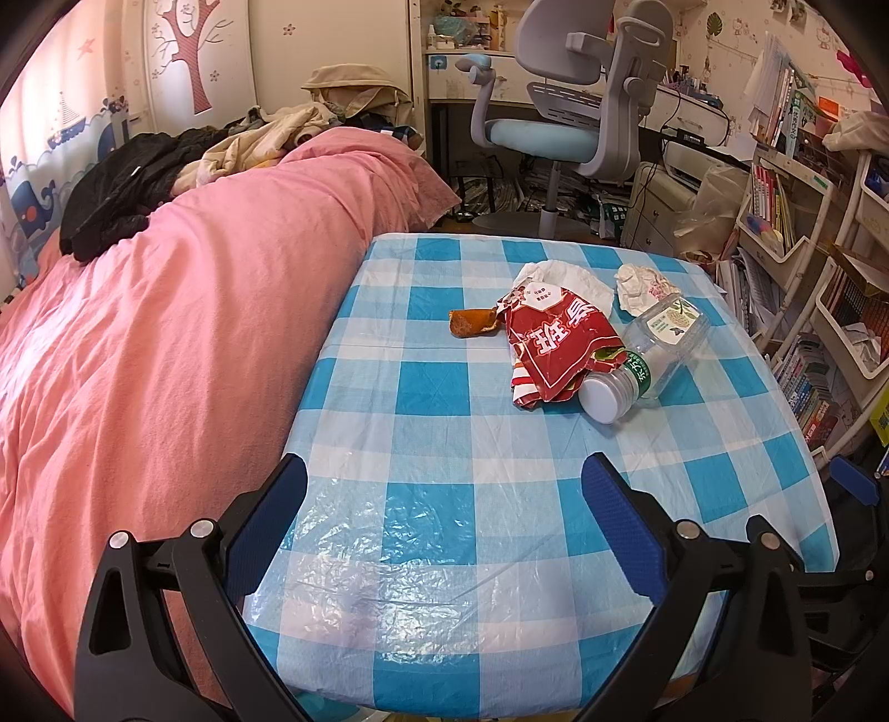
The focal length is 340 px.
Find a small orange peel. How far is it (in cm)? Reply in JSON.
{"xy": [473, 322], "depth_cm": 30.3}
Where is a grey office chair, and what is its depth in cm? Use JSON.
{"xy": [573, 84], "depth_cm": 50.3}
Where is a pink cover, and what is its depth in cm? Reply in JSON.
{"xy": [167, 311], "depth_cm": 26.2}
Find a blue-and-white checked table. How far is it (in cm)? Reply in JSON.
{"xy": [434, 411], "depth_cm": 25.1}
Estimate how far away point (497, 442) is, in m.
0.233
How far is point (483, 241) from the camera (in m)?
0.430
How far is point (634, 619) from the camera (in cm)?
13.5
